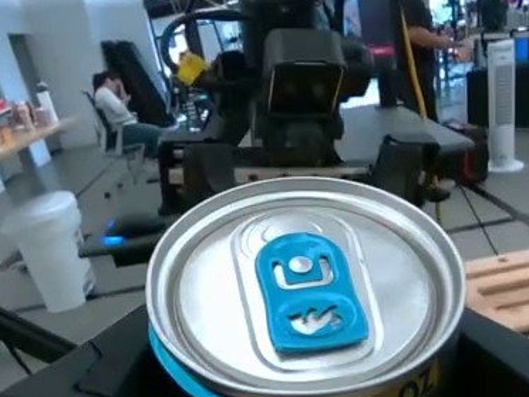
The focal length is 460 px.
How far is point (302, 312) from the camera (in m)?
0.070
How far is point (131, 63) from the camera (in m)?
4.013
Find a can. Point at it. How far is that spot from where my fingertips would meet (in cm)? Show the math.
Where the fingertips would meet: pixel (300, 300), depth ≈ 10.9 cm
Can: pixel (306, 276), depth ≈ 7.6 cm
Forward = object depth - fingertip depth = 7.6 - 10.9 = -3.3 cm
Right of the fingertips ≈ -0.2 cm
Down from the fingertips ≈ -0.9 cm
Total distance = sqrt(forward^2 + right^2 + down^2) = sqrt((-3.3)^2 + (-0.2)^2 + (-0.9)^2) = 3.4 cm
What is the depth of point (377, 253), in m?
0.080
